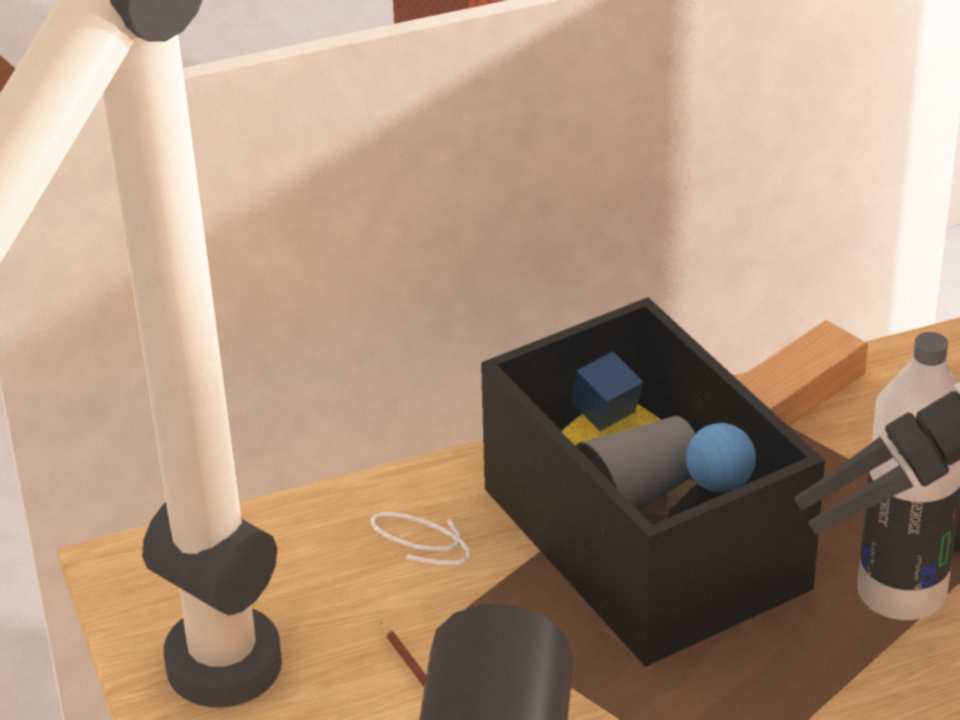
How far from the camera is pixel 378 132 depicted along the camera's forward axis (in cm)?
253.6

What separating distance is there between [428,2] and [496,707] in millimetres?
2428

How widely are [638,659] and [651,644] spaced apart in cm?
3.0

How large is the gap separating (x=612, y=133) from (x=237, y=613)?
0.721 metres

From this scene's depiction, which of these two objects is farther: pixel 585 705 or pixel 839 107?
pixel 839 107

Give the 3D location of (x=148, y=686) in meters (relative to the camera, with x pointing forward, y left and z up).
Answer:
(2.336, 0.317, -0.312)

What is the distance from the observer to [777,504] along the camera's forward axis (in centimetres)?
230.8

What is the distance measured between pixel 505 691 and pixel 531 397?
770mm

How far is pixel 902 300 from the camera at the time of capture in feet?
9.691

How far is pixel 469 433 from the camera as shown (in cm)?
283.5

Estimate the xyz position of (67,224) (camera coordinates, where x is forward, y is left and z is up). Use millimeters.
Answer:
(2470, 417, 137)

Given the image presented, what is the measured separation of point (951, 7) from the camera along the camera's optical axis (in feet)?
8.879

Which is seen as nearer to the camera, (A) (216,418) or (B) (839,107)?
(A) (216,418)

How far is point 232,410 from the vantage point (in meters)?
2.690

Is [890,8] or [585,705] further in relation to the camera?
[890,8]

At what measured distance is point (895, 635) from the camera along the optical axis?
7.755ft

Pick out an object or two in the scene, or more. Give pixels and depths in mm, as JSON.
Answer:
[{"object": "bottle", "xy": [912, 517], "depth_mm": 2295}]

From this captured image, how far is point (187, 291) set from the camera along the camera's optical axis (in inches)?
79.85
